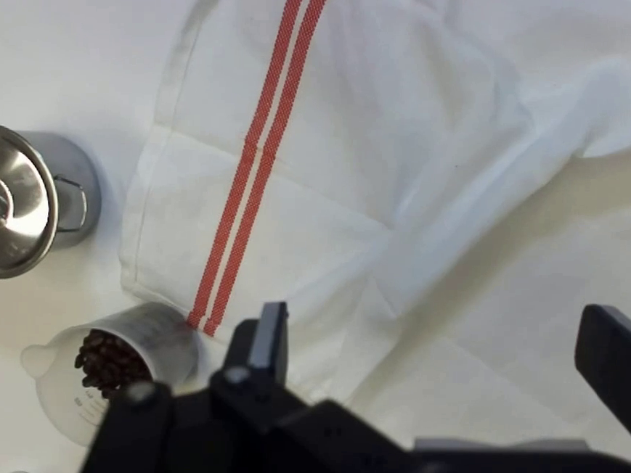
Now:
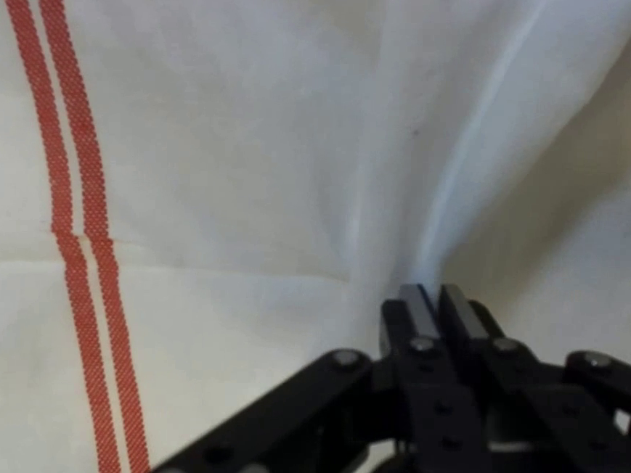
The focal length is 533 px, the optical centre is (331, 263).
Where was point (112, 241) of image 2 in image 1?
[275, 158]
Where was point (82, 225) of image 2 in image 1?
[263, 143]
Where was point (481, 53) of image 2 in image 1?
[501, 147]
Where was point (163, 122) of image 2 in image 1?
[333, 111]
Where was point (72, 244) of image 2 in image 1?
[252, 151]
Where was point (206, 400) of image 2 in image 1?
[284, 264]
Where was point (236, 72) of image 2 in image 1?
[383, 104]
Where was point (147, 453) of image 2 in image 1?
[234, 282]
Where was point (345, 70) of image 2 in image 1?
[436, 126]
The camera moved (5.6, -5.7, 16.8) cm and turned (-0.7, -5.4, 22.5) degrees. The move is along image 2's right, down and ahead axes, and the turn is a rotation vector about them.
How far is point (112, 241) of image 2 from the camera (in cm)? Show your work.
In image 1: (275, 158)
Lens distortion: small
With the camera's turn undone = (275, 158) rotated by (0.7, 5.4, -22.5) degrees = (287, 172)
Shift in x = 287 − 112 = 175 px
Pixels from centre = 287 − 331 = -44 px
Depth = (focal length × move right − pixels from centre × move ahead) ÷ shift = (533 × 5.6 − (-44) × 16.8) ÷ 175 = (2984.8 − (-739.2)) ÷ 175 = 3724 ÷ 175 = 21.3 cm
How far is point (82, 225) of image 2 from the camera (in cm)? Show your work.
In image 1: (263, 143)
Lens distortion: small
With the camera's turn undone = (263, 143) rotated by (0.7, 5.4, -22.5) degrees = (271, 163)
Shift in x = 271 − 82 = 189 px
Pixels from centre = 271 − 331 = -60 px
Depth = (focal length × move right − pixels from centre × move ahead) ÷ shift = (533 × 5.6 − (-60) × 16.8) ÷ 189 = (2984.8 − (-1008)) ÷ 189 = 3992.8 ÷ 189 = 21.1 cm
